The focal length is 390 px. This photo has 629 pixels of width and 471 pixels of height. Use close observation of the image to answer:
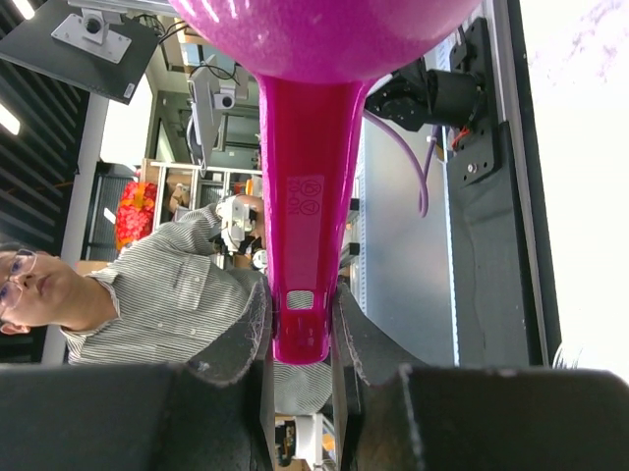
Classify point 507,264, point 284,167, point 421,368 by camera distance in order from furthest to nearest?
point 507,264 > point 284,167 > point 421,368

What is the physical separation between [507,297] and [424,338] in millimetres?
196

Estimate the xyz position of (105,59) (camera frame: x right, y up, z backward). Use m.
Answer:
(-0.395, 0.338, -0.725)

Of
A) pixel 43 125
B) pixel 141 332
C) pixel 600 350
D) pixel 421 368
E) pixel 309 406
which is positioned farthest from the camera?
pixel 43 125

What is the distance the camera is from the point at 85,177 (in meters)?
3.976

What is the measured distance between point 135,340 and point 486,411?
922 millimetres

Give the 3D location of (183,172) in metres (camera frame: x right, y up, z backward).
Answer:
(-1.275, 0.633, -3.776)

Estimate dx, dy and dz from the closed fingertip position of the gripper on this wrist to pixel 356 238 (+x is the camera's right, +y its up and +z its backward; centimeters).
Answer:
(10.6, 1.5, -77.6)

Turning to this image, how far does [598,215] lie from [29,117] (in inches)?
167.94

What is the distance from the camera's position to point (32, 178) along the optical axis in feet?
11.307

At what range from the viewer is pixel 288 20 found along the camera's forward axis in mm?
60

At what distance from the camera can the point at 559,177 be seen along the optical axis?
337mm

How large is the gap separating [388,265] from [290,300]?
61.4 centimetres

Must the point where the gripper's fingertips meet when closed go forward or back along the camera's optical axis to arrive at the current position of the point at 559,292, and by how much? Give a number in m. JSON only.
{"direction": "forward", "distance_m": 0.180}

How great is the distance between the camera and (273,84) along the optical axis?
2.96 inches

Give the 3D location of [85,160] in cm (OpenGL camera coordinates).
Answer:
(-240.7, 80.4, -402.6)

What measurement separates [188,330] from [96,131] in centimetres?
407.8

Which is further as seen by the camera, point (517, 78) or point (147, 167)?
point (147, 167)

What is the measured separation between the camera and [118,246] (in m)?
3.551

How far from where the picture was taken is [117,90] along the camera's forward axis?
0.711 metres

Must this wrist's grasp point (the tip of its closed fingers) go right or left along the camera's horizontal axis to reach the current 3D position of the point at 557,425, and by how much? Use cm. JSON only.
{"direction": "right", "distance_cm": 2.2}

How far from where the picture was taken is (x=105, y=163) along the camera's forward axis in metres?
4.074

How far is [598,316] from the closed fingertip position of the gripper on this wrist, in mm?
266

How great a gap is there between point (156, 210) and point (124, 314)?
9.648 feet

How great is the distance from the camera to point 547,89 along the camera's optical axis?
35.6cm

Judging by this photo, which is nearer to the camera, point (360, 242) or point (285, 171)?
point (285, 171)

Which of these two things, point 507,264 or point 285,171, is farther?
point 507,264
